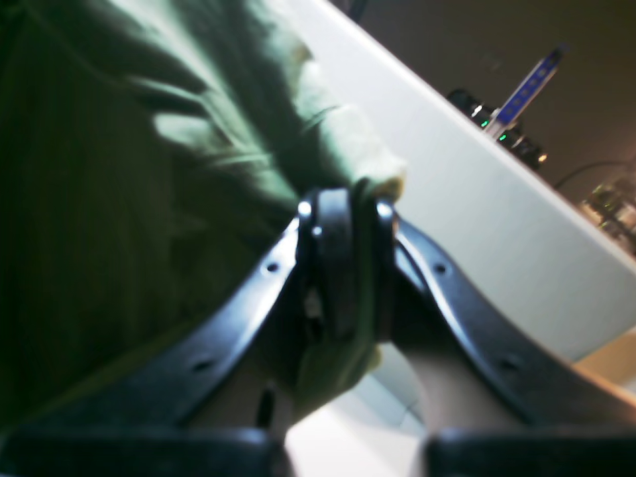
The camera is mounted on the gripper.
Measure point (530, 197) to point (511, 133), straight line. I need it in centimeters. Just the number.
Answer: 64.0
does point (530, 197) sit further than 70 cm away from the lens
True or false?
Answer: False.
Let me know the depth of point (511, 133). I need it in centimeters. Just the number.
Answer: 97.8
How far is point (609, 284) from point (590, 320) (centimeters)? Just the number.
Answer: 6.1
